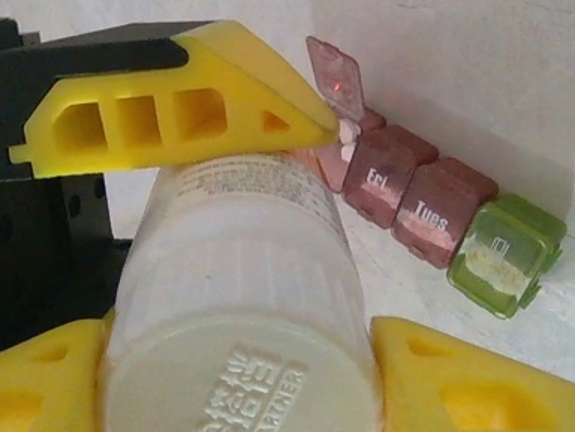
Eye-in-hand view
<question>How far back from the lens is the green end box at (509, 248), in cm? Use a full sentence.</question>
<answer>The camera sees the green end box at (509, 248) at a depth of 21.6 cm.</answer>
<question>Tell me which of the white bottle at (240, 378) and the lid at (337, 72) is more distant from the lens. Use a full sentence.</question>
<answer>Depth comparison of the white bottle at (240, 378) and the lid at (337, 72): the farther is the lid.</answer>
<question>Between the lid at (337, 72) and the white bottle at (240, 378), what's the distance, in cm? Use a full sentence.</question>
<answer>Measured in 3D, the distance from the lid at (337, 72) to the white bottle at (240, 378) is 18.1 cm.</answer>
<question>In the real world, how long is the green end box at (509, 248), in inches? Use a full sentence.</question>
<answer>The overall length of the green end box at (509, 248) works out to 1.7 in.</answer>
